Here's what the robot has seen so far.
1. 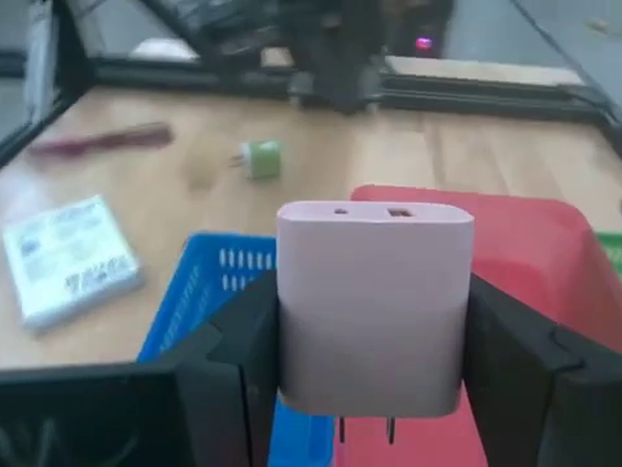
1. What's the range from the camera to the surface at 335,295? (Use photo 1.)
3.3 inches.
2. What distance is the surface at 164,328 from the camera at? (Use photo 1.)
10.4 inches.
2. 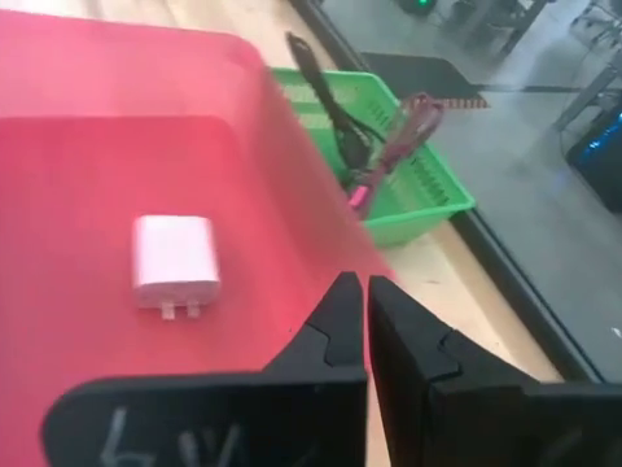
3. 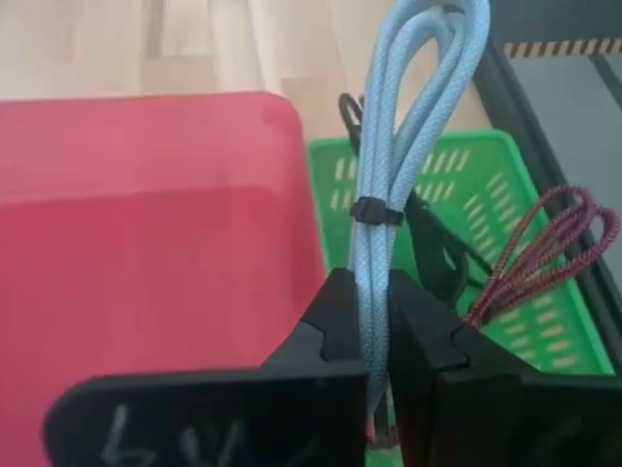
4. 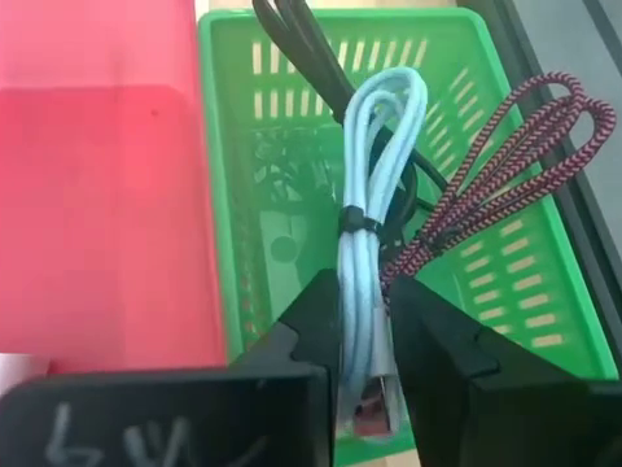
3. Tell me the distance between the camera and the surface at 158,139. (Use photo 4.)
7.6 inches.
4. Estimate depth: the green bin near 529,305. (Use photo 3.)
8.1 inches.
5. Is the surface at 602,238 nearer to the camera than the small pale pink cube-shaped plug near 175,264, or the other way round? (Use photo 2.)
The small pale pink cube-shaped plug near 175,264.
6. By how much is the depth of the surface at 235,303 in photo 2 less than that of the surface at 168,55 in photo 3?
1.9 inches.
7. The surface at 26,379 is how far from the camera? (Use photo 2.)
7.7 inches.
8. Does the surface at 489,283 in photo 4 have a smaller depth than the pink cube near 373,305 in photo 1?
No.
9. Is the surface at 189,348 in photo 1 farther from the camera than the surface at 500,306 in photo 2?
No.
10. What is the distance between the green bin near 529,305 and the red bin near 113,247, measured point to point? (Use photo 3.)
8.7 inches.
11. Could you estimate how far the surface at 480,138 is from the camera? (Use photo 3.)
8.6 inches.
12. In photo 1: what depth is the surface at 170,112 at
22.2 inches.
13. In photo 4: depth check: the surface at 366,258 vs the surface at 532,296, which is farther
The surface at 532,296.
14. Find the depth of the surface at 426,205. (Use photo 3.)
7.8 inches.
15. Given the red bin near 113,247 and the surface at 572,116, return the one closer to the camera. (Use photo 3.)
The red bin near 113,247.
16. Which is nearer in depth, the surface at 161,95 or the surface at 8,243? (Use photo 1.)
The surface at 8,243.
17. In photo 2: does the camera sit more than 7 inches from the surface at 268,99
Yes.
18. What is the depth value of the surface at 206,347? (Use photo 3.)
8.4 inches.
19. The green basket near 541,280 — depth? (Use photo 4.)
5.7 inches.
